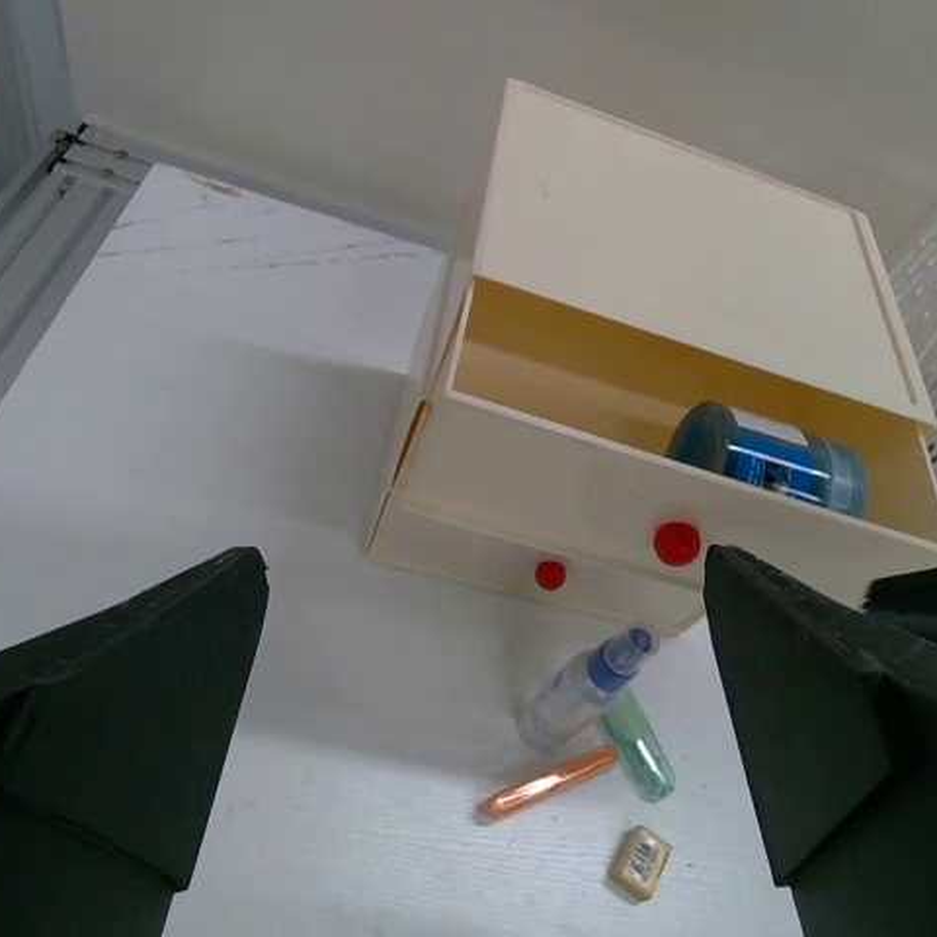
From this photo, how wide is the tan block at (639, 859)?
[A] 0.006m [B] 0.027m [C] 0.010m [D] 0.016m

[B]

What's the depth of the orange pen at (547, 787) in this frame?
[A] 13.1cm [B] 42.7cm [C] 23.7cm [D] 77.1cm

[B]

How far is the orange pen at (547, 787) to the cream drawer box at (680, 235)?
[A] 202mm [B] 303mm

[B]

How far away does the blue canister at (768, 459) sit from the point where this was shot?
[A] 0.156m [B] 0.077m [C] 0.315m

[C]

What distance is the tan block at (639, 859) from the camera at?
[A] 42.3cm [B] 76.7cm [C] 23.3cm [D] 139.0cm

[A]

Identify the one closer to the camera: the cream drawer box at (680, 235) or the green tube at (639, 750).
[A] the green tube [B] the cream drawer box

[B]

